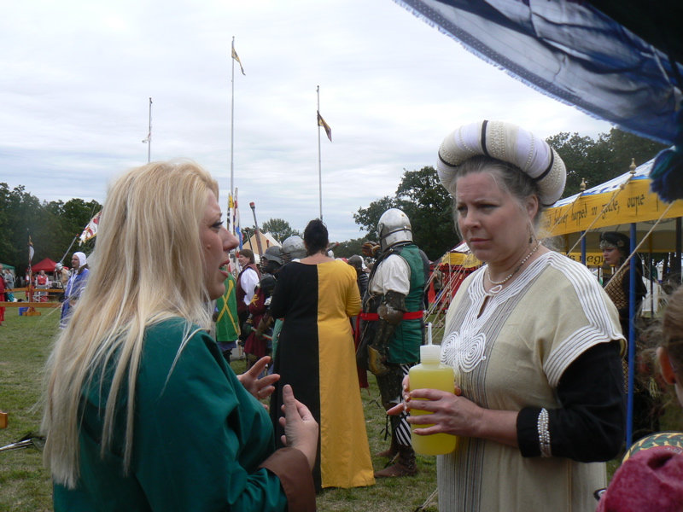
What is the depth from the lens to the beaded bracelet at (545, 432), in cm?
134.0
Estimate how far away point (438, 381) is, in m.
1.458
